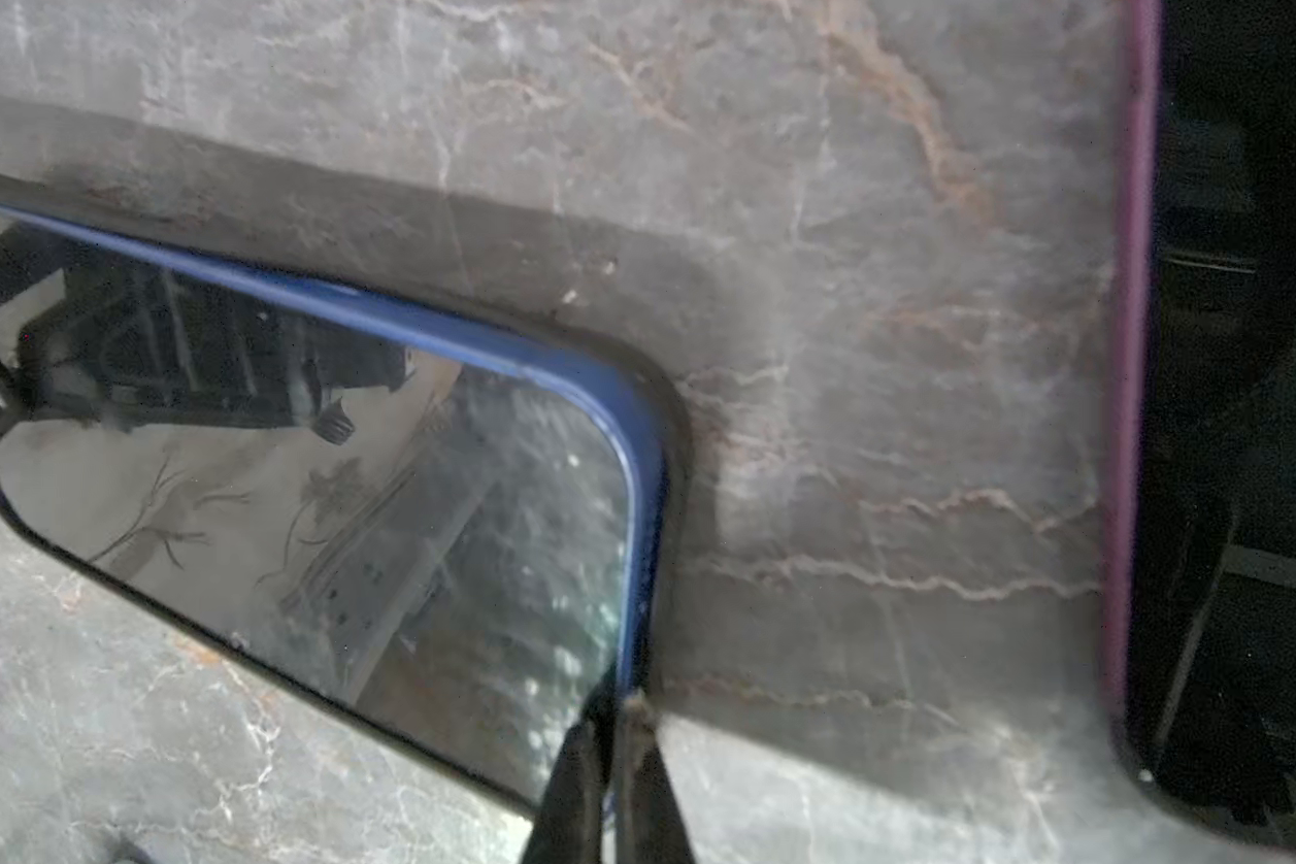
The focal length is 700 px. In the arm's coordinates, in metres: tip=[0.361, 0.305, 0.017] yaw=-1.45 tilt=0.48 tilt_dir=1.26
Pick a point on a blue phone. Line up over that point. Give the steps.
Blue phone: at (344, 523)
Going straight down, the gripper lands at: (635, 704)
Gap right in the picture ≈ -0.047 m
Gap up in the picture ≈ 0.022 m
Picture right, in the arm's axes = (cos(yaw), sin(yaw)) = (cos(-1.45), sin(-1.45)) = (0.121, -0.993)
Picture up, in the arm's axes = (-sin(yaw), cos(yaw)) = (0.993, 0.121)
Move = gap right · picture right + gap up · picture up = -0.047 · (0.121, -0.993) + 0.022 · (0.993, 0.121) = (0.016, 0.049) m
Goal = tip + move = (0.361, 0.305) + (0.016, 0.049) = (0.377, 0.354) m
Length of the move = √(0.016² + 0.049²) = 0.052 m
Lined up before moving (within 0.02 m)? 0.052 ≥ 0.02, so no
